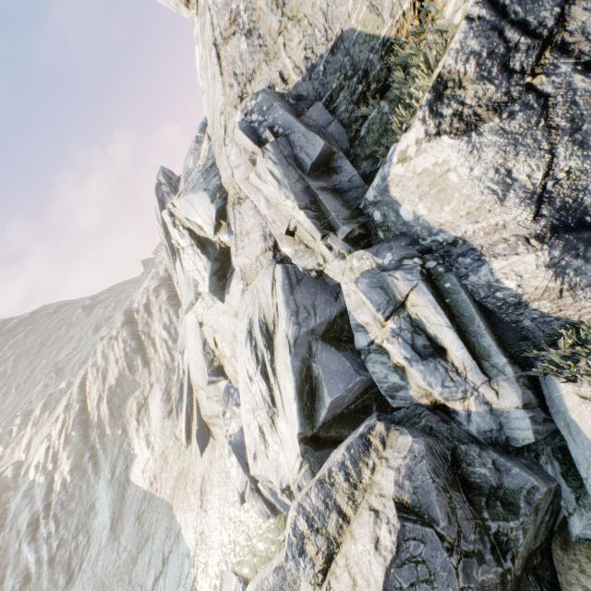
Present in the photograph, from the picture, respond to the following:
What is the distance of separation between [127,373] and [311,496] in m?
30.0

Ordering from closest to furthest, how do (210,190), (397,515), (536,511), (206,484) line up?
(397,515) < (536,511) < (210,190) < (206,484)

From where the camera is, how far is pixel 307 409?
6051 millimetres

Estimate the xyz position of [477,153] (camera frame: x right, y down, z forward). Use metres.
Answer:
(2.47, -1.92, 4.01)

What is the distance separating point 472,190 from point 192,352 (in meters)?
15.9

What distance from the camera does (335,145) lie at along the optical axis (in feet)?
19.6

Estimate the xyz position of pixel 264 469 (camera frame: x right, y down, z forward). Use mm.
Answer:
(-794, 4469, 7586)

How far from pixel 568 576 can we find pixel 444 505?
6.91 ft

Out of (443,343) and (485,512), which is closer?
(485,512)

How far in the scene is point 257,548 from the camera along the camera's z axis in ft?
32.0

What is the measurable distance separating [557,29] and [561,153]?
1472mm

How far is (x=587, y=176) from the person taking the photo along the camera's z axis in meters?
3.40

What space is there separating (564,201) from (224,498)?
1510cm

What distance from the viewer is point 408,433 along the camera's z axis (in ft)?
14.5

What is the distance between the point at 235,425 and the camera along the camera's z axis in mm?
11828

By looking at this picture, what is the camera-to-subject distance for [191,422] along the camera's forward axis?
730 inches

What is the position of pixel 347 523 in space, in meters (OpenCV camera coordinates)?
(0.79, 3.45, 4.48)

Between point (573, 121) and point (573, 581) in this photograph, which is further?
point (573, 581)

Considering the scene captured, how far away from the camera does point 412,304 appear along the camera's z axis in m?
4.80

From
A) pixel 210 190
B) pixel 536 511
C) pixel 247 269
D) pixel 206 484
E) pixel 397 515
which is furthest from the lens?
pixel 206 484

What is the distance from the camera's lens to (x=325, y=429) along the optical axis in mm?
6078

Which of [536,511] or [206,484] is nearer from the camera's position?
[536,511]

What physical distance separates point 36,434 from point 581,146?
175 feet
